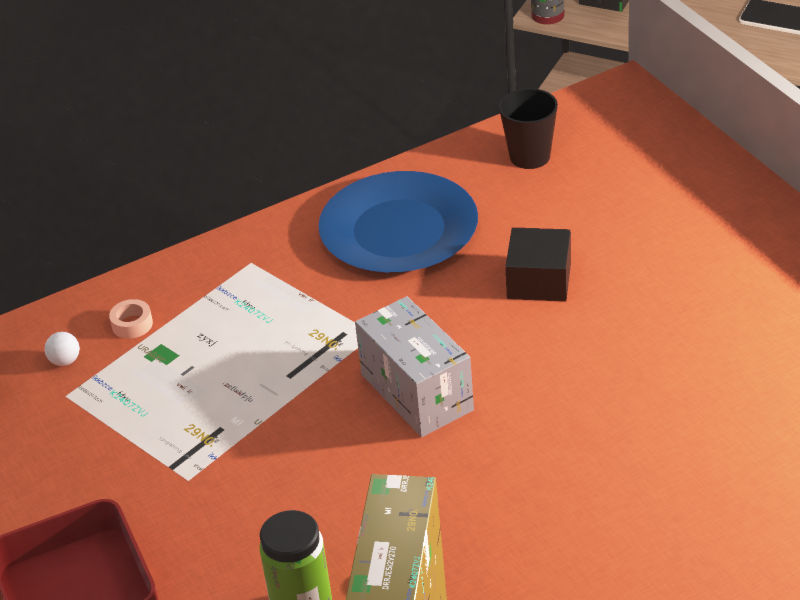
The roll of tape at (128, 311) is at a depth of 2.2m.
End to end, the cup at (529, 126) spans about 0.1m.
